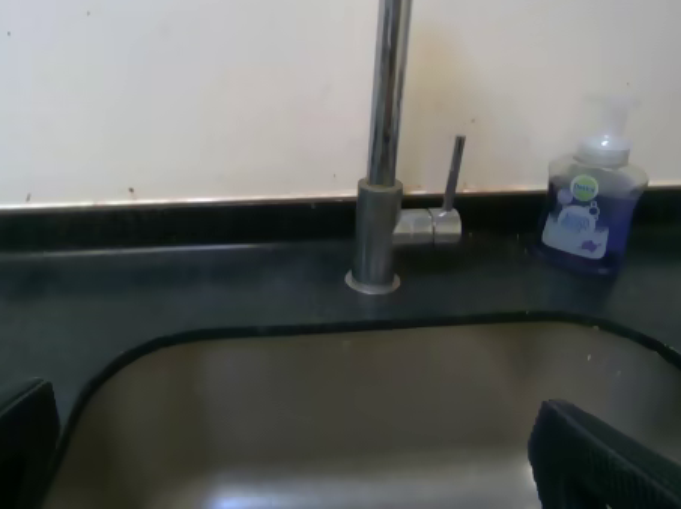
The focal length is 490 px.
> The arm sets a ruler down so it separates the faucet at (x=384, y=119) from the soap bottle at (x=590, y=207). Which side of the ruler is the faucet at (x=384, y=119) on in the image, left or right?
left
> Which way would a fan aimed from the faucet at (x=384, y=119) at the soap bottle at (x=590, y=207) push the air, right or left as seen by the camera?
right
